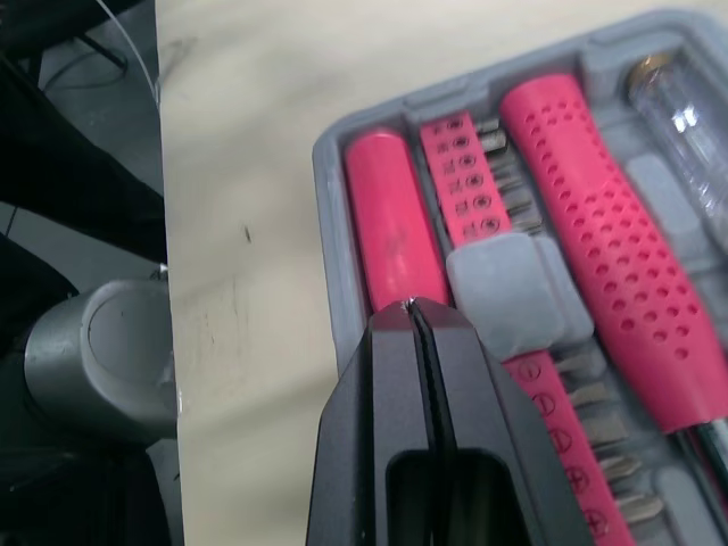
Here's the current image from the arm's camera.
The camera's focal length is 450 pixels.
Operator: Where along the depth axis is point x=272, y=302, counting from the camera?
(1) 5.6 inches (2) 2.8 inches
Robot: (1)
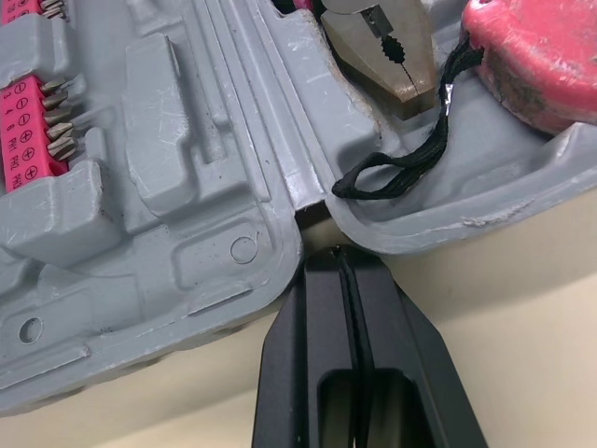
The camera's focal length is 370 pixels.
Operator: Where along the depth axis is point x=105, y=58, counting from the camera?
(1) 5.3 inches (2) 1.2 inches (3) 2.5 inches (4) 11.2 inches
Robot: (1)
